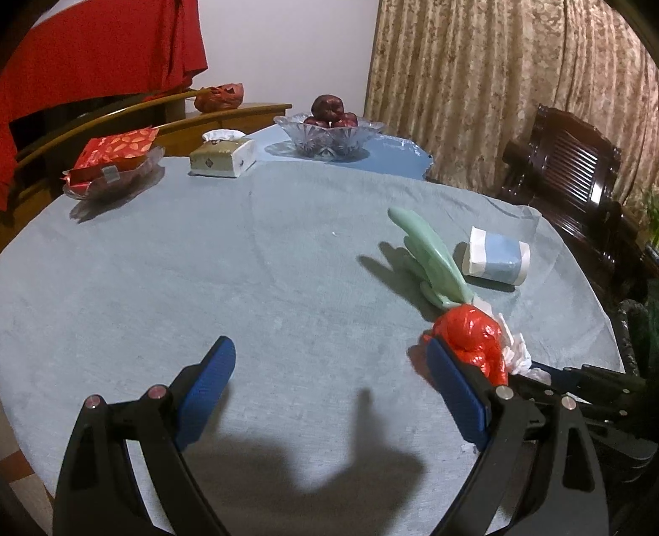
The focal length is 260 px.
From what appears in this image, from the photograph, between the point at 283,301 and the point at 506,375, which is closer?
the point at 506,375

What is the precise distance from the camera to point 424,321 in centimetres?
21.0

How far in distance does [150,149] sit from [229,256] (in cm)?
35.7

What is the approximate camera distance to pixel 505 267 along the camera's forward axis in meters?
0.224

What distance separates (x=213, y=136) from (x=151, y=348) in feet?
1.431

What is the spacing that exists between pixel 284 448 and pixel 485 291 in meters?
0.240

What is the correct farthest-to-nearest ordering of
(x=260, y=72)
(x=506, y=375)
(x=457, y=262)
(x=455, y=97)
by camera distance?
(x=455, y=97)
(x=260, y=72)
(x=457, y=262)
(x=506, y=375)

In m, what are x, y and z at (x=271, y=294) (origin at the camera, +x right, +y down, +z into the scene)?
(-0.052, 0.023, 0.225)

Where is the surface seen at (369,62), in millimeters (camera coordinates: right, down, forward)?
(373, -1964, 1879)

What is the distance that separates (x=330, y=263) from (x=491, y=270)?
16.9cm

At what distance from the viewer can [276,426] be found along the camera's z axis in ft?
0.449

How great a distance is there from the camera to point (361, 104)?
84.07 inches

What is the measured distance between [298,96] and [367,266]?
1.935 metres

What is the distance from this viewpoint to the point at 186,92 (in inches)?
31.81

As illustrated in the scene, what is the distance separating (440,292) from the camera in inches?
7.88

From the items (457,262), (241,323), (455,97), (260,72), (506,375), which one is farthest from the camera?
(455,97)

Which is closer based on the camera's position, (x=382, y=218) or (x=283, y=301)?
(x=283, y=301)

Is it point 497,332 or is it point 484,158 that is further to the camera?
point 484,158

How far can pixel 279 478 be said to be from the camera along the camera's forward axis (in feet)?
0.361

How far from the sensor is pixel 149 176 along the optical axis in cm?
42.1

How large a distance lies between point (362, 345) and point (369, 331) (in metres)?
0.015

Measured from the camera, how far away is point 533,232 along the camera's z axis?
339mm

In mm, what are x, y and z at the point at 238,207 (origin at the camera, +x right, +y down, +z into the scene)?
(-130, -86, 348)
